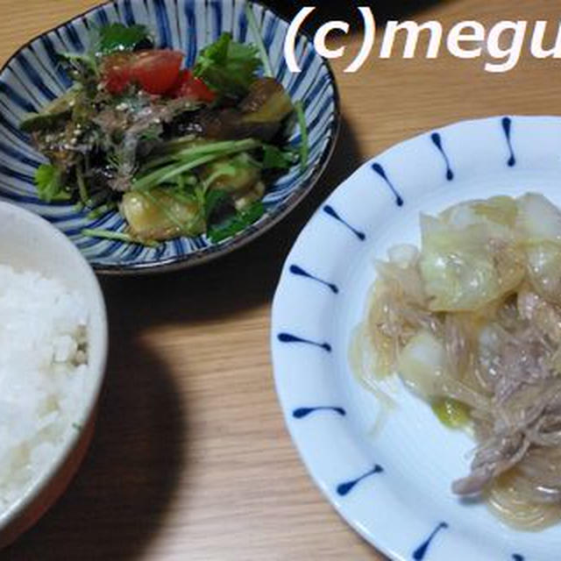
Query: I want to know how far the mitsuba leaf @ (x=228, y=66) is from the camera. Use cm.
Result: 60.7 centimetres
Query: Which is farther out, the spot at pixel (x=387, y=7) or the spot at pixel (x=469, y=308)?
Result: the spot at pixel (x=387, y=7)
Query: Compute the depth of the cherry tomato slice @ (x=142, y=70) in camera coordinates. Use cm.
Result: 61.7 centimetres
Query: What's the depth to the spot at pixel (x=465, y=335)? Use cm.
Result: 53.9 centimetres
